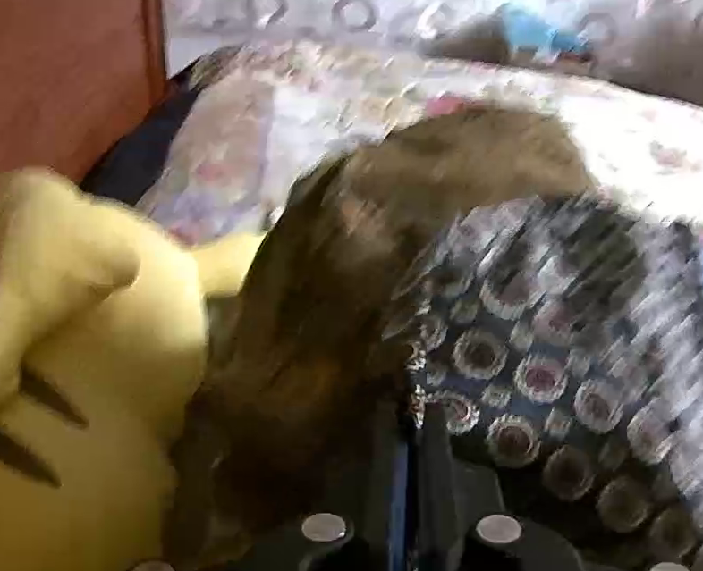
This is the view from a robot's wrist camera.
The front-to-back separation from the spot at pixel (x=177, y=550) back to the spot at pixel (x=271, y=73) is 74 cm.
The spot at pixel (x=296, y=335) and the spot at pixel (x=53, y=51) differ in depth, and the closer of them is the spot at pixel (x=296, y=335).
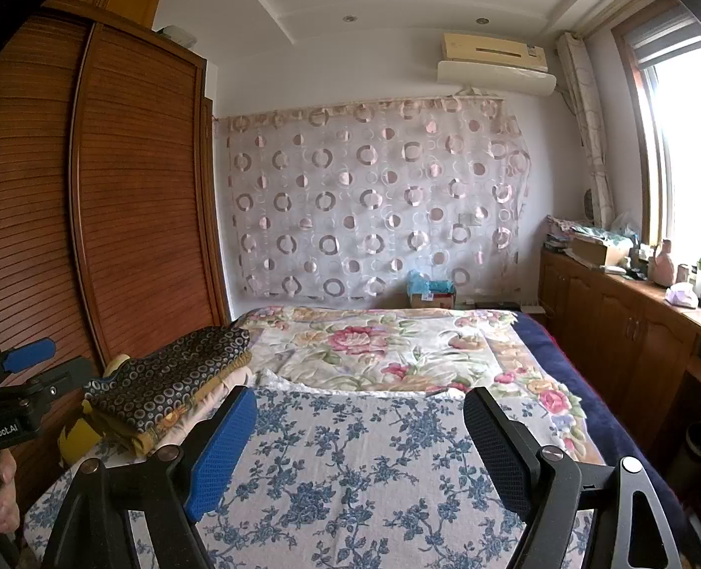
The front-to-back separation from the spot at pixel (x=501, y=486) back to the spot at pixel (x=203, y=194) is 131 cm.
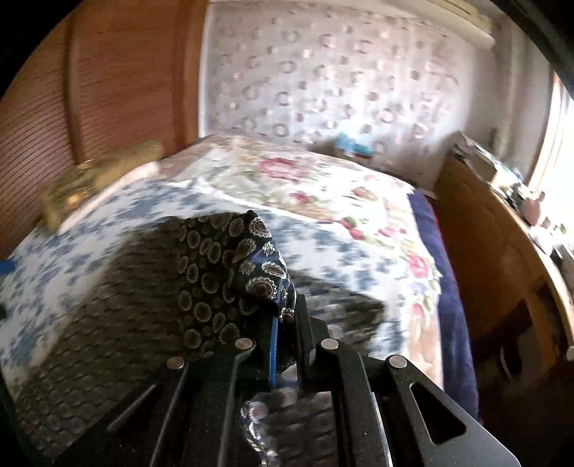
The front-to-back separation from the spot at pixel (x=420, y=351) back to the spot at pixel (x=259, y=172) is 64 cm.
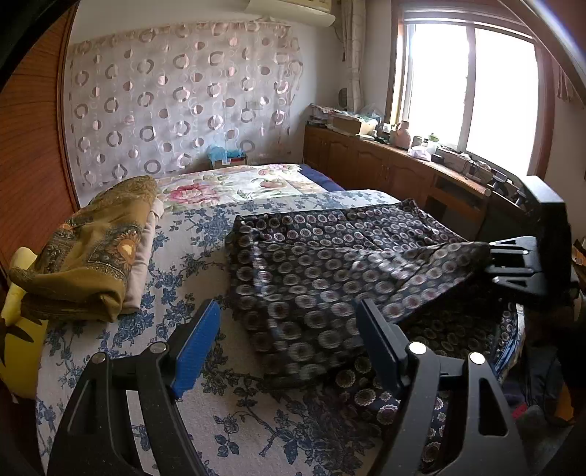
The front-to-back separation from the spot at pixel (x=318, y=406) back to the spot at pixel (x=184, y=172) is 170 cm.
